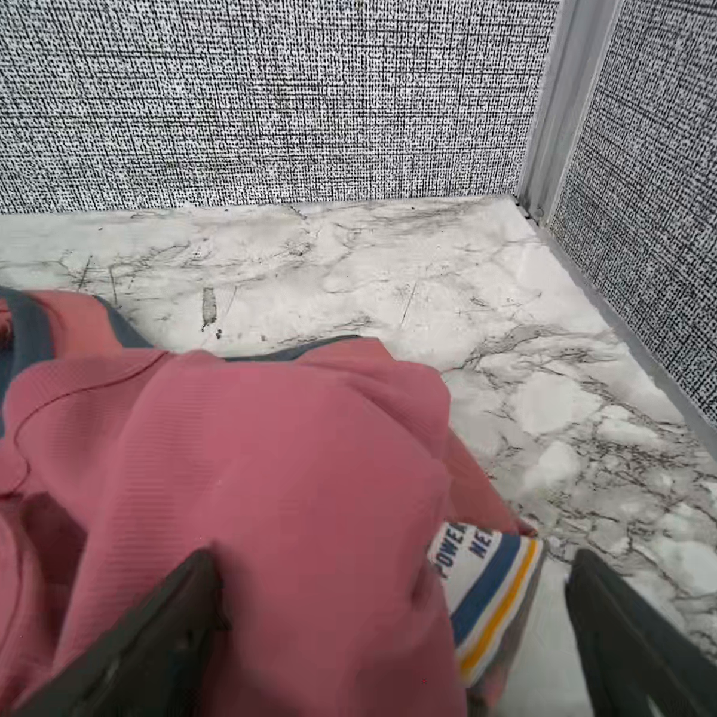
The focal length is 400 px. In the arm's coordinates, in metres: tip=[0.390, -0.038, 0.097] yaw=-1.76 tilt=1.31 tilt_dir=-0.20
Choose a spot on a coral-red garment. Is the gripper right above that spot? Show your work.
Coral-red garment: at (242, 472)
Going straight down, the gripper lands at: (384, 668)
Gap right in the picture ≈ -0.037 m
Gap up in the picture ≈ 0.019 m
Picture right, in the arm's axes = (cos(yaw), sin(yaw)) = (cos(-1.76), sin(-1.76)) = (-0.188, -0.982)
Picture up, in the arm's axes = (-sin(yaw), cos(yaw)) = (0.982, -0.188)
Move = gap right × picture right + gap up × picture up = -0.037 × (-0.188, -0.982) + 0.019 × (0.982, -0.188) = (0.026, 0.033) m
New position = tip + move = (0.390, -0.038) + (0.026, 0.033) = (0.416, -0.005) m
Length of the move = √(0.026² + 0.033²) = 0.042 m
Lined up (within 0.02 m)? 0.042 ≥ 0.02, so no
